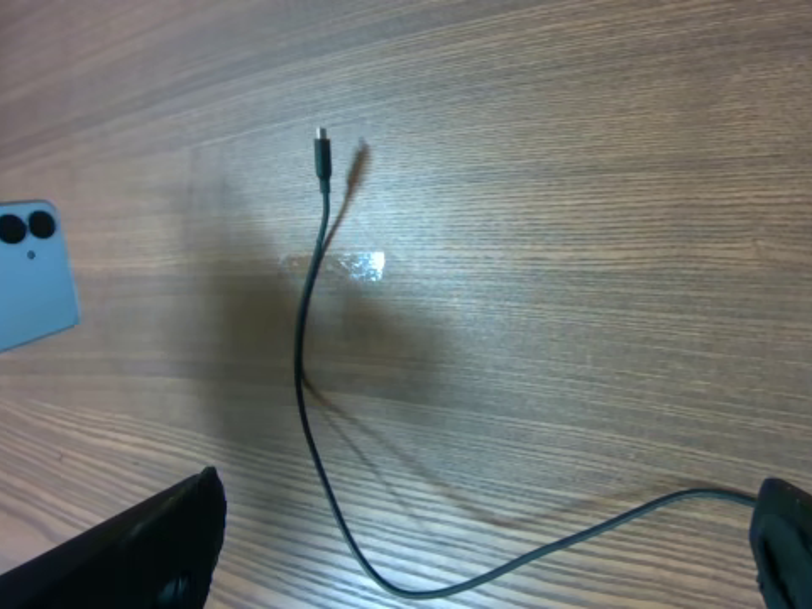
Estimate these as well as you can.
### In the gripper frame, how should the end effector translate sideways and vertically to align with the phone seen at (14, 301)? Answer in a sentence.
It's 23.4 cm to the left and 3.9 cm down.

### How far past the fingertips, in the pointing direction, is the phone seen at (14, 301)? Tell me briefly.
16.9 cm along the approach axis.

